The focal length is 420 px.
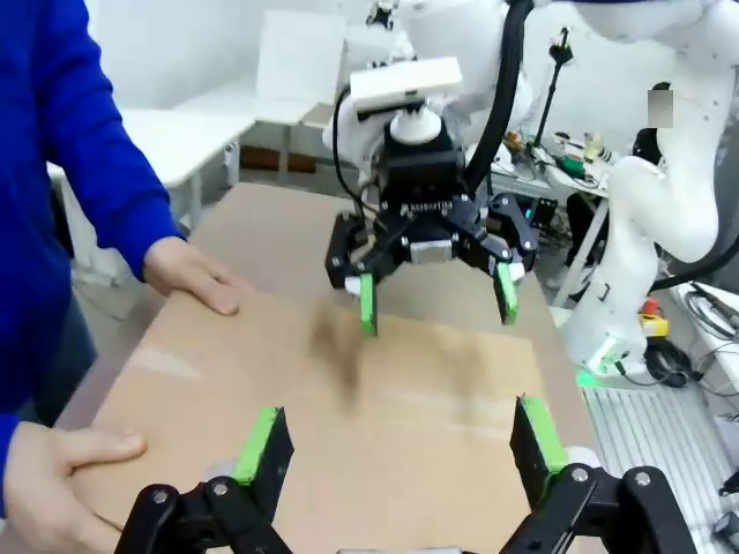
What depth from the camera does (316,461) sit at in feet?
0.849

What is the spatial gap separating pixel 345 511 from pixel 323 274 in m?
0.412

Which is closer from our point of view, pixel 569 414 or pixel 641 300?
pixel 569 414

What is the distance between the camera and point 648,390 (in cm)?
70.5

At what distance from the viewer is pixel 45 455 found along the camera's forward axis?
0.621 ft

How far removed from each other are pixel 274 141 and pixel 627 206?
286.4 cm

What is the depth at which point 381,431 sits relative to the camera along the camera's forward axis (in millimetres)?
288

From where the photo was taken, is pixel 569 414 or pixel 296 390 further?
pixel 569 414

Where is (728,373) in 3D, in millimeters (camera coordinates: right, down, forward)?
(790, 199, 663)

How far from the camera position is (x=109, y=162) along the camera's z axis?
352 millimetres

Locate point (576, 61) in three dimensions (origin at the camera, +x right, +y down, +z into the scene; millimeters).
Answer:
(1525, -1632, 2521)

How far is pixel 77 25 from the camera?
11.71 inches

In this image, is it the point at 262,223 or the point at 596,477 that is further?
the point at 262,223

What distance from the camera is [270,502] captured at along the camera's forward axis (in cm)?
11.0

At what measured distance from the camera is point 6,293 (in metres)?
0.323

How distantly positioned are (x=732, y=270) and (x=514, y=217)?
260.1 cm

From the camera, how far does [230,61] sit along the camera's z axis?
7.970ft

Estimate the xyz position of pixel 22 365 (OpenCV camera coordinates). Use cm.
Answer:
(-42.2, 10.0, 37.7)

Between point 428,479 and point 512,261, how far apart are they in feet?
0.525

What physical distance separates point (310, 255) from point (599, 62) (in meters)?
3.063

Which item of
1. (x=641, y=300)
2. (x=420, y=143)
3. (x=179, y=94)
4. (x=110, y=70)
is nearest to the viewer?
(x=420, y=143)

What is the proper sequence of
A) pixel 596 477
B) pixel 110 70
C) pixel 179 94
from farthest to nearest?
pixel 179 94
pixel 110 70
pixel 596 477

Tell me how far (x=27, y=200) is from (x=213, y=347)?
27.1 cm
